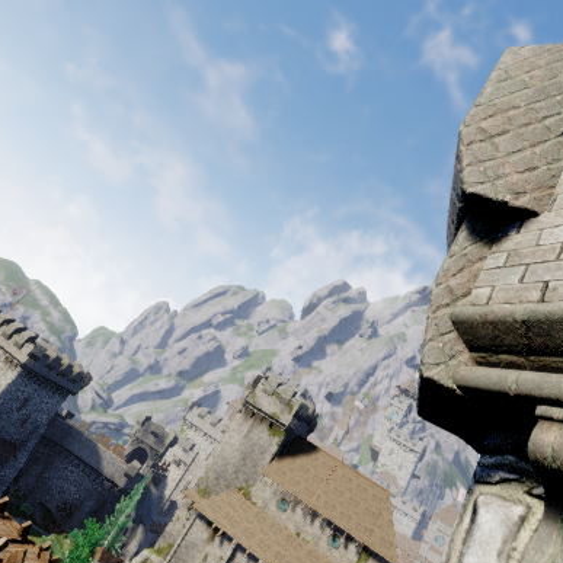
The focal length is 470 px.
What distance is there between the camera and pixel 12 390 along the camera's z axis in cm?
5627

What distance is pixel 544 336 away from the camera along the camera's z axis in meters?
2.51

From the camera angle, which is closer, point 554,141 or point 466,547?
point 466,547

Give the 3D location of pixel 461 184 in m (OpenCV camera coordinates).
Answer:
(1.35, -0.74, 3.37)

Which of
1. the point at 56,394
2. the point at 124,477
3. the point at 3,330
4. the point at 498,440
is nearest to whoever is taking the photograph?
the point at 498,440

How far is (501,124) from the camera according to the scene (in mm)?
3539

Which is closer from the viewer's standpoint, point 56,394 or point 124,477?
point 56,394

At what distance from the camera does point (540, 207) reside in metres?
3.11

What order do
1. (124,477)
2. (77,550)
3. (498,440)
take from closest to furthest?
(498,440), (77,550), (124,477)

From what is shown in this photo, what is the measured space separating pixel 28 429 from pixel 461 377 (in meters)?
68.7

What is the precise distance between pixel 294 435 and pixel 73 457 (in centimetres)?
3327

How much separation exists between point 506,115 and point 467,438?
250cm

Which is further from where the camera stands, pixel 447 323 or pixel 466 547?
pixel 447 323

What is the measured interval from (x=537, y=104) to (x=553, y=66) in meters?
0.52

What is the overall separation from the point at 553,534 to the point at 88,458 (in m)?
75.1

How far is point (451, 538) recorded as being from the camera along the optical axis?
2906 mm

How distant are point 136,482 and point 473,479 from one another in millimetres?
75308

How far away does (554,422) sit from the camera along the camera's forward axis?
7.60ft

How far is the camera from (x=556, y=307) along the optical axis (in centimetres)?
246

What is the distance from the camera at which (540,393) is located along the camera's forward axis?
7.86ft

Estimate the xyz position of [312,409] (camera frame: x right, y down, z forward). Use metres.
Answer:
(3.65, 14.32, 55.61)

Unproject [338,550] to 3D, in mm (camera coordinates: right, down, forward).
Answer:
(5529, 25197, 47351)

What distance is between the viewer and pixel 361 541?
46777mm
